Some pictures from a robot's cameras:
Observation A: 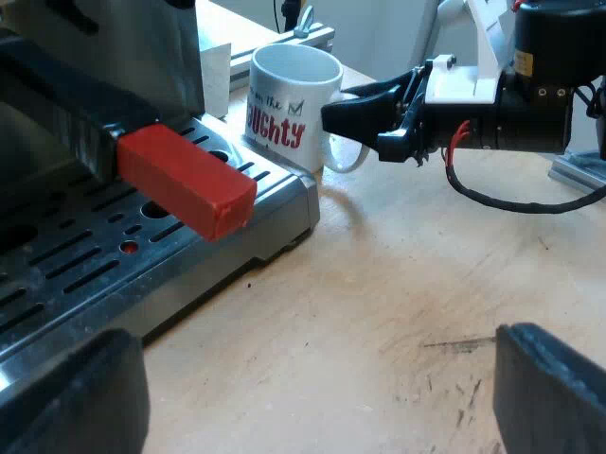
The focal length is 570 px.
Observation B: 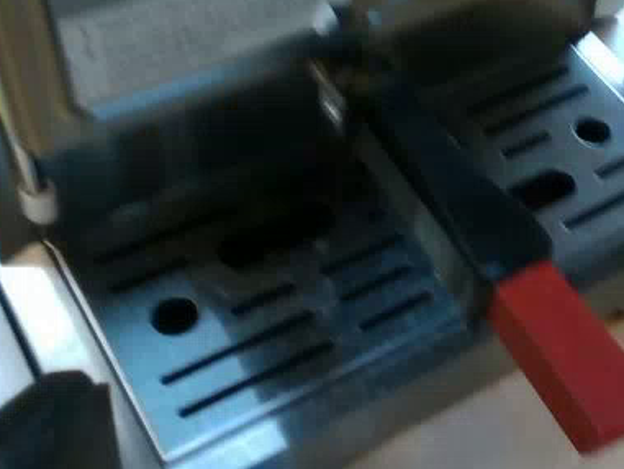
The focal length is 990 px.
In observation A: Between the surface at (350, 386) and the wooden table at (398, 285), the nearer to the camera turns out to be the surface at (350, 386).
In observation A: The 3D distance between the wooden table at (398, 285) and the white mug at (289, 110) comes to seventeen centimetres.
